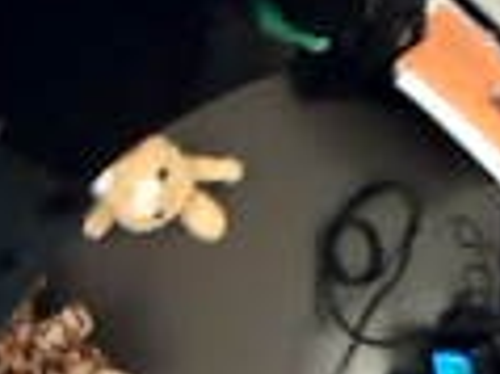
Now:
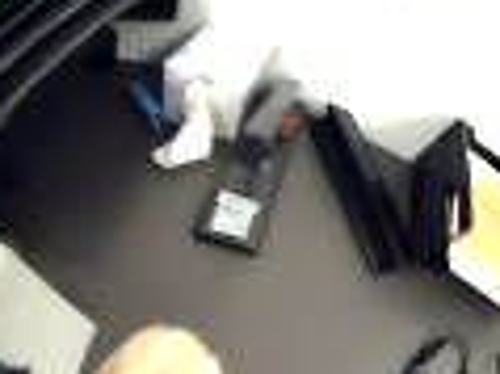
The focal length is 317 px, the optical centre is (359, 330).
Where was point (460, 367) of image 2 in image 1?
[408, 223]
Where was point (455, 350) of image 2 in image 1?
[404, 201]
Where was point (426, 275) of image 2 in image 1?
[373, 107]
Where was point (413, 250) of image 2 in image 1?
[357, 76]
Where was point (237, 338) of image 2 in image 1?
hidden
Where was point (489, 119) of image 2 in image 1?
out of view
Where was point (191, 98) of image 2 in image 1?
out of view
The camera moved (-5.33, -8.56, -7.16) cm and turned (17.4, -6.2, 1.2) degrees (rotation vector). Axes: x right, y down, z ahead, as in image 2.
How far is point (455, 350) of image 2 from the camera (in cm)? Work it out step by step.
Same point in image 1: (404, 201)
Lens distortion: too large to triangulate
Depth ≈ 53.1 cm
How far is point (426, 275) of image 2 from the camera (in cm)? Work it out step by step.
Same point in image 1: (373, 107)
Lens distortion: too large to triangulate
Depth ≈ 53.0 cm
